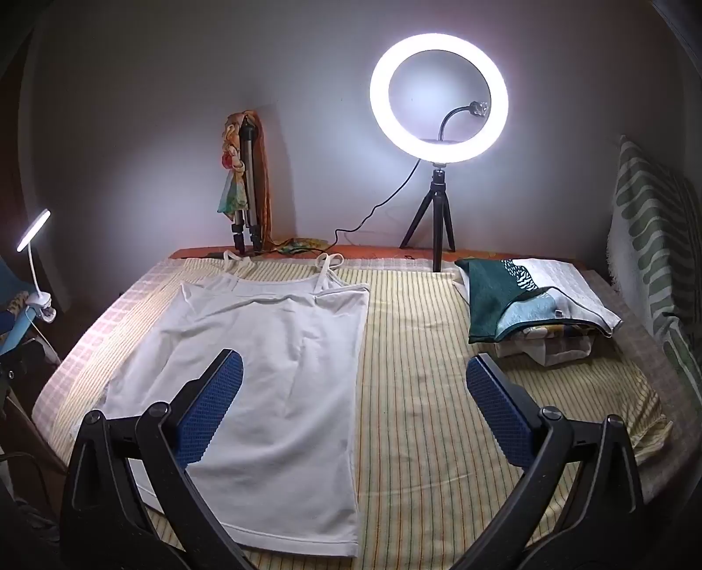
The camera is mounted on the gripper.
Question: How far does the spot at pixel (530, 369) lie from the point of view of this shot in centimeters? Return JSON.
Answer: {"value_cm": 29.5}

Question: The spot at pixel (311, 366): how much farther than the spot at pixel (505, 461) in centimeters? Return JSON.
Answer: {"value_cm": 13.0}

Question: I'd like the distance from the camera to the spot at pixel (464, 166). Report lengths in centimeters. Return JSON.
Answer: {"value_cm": 53.5}

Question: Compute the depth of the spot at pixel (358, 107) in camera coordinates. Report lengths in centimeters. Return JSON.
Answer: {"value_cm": 48.6}

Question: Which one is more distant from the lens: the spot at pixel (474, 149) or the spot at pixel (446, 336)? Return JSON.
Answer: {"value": "spot at pixel (474, 149)"}

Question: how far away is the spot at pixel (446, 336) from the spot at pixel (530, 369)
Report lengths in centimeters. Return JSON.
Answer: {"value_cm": 13.5}

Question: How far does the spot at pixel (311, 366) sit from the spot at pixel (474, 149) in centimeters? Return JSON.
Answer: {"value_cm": 47.2}

